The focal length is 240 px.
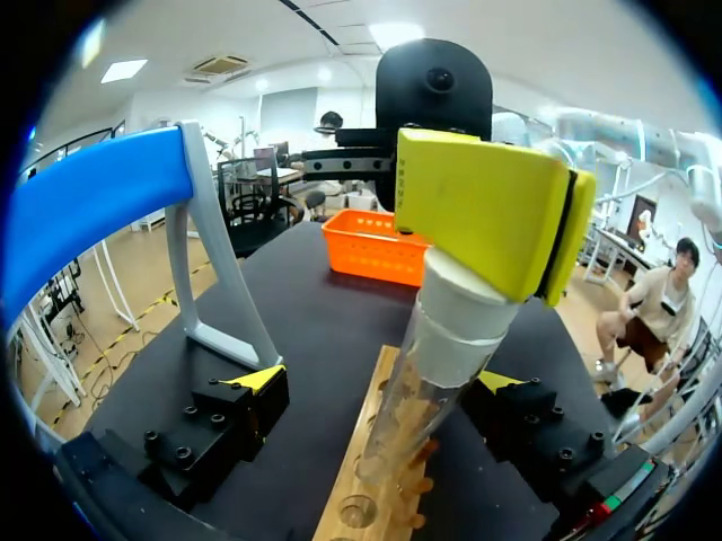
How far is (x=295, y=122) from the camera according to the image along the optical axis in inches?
179.77

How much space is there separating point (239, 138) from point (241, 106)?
352.1 cm

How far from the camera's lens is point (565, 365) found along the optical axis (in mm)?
284

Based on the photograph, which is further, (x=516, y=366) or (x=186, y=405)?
(x=516, y=366)

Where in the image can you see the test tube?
(434,372)

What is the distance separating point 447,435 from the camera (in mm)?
203

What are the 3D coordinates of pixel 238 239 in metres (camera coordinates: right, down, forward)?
(-0.818, -0.258, 1.288)

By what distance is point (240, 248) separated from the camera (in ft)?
3.941

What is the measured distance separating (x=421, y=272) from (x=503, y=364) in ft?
0.699

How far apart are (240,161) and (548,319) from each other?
5.722 feet

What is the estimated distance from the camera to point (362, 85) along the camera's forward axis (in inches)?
151.84

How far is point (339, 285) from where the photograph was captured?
1.382 ft

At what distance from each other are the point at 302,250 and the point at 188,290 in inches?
12.27

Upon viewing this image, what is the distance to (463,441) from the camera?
7.72 inches

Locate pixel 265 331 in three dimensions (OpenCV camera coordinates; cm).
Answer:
(-11.3, 5.4, 23.3)

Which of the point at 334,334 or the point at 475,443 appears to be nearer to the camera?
the point at 475,443

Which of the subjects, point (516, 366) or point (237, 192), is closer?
point (516, 366)

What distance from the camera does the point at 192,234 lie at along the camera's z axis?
2.382 metres

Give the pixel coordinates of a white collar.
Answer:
[468,304]
